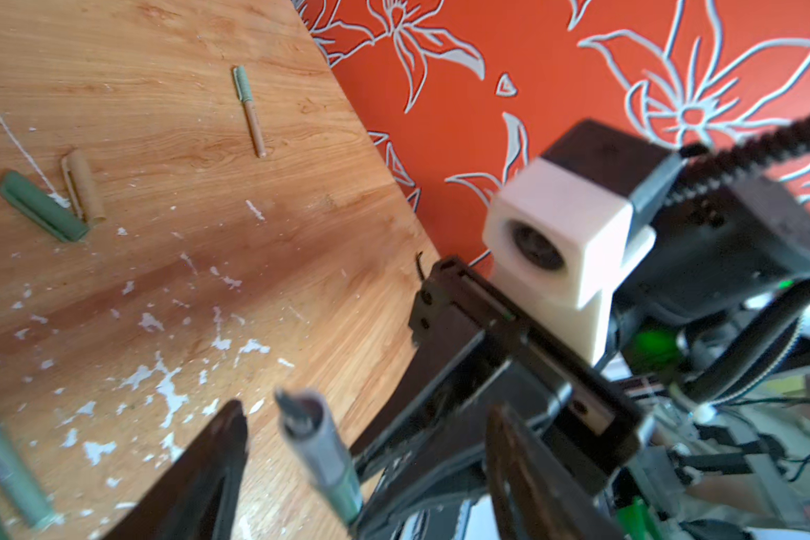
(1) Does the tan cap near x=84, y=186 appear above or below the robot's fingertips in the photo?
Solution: Above
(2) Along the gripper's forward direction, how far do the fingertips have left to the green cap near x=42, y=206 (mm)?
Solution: 158 mm
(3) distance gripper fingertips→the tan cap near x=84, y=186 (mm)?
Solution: 284 mm
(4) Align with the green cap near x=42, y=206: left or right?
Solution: Left
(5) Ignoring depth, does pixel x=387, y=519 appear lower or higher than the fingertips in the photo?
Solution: Lower
